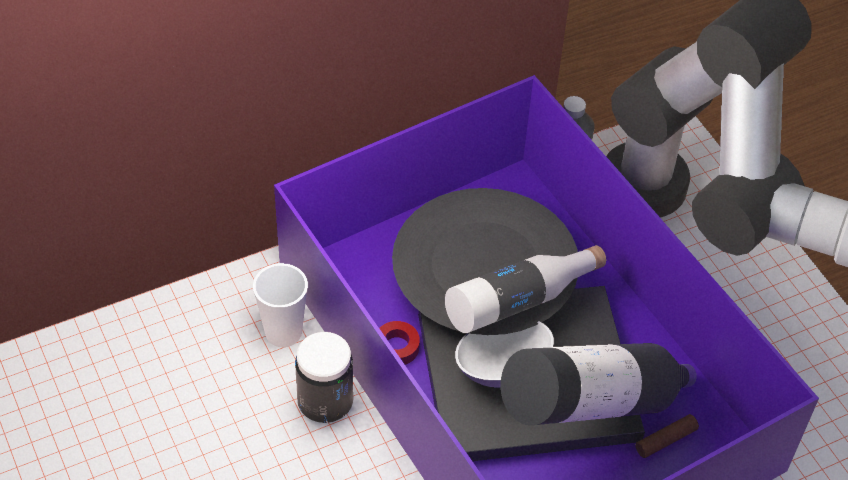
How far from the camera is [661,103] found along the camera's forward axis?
198.1 centimetres

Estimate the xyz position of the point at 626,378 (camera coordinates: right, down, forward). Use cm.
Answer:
(24.0, 16.4, 180.3)

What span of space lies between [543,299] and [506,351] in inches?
3.46

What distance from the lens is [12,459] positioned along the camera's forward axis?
1883 mm

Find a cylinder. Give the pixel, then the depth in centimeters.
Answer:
(667, 436), 190.6 centimeters

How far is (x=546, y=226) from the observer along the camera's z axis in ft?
6.740

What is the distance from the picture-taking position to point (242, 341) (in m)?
2.003

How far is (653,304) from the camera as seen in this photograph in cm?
203.5

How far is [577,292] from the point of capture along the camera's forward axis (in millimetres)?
2035

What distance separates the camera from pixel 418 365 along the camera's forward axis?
1.985 meters

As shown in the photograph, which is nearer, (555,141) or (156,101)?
(555,141)

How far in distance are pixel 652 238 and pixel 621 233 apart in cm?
7.7

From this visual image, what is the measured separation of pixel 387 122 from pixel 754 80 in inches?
35.16

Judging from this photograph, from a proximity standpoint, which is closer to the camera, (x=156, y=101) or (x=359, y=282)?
(x=359, y=282)

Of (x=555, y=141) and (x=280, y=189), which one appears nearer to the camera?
(x=280, y=189)

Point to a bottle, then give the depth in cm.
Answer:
(591, 382), 175.6 cm

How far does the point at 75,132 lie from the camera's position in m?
2.272

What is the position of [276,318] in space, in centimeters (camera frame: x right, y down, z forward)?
(-18.7, 10.0, 193.6)

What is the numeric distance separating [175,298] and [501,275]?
1.483 ft
